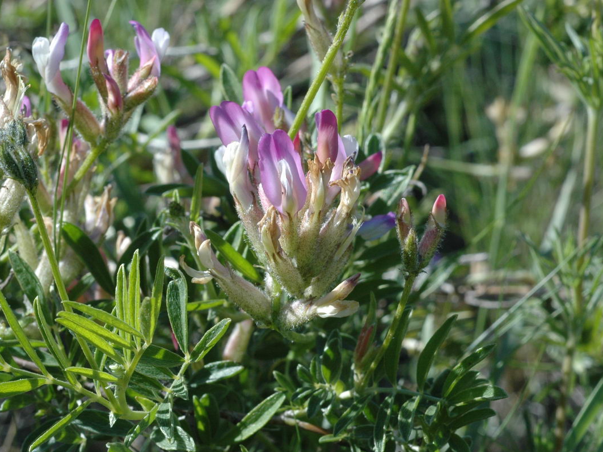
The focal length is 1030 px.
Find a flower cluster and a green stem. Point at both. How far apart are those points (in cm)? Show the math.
Flower cluster: pixel (289, 208), depth ~ 17.3 cm
Green stem: pixel (49, 249), depth ~ 16.7 cm
Difference across the image ~ 4.0 cm
Depth difference = 17.3 - 16.7 = 0.6 cm
Total distance = sqrt(difference across the image**2 + depth difference**2) = sqrt(4.0**2 + 0.6**2) = 4.0 cm
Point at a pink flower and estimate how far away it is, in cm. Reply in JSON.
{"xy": [281, 172], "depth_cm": 17.2}
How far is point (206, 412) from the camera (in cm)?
19.0
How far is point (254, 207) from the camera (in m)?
0.18
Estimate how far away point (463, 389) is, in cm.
17.9
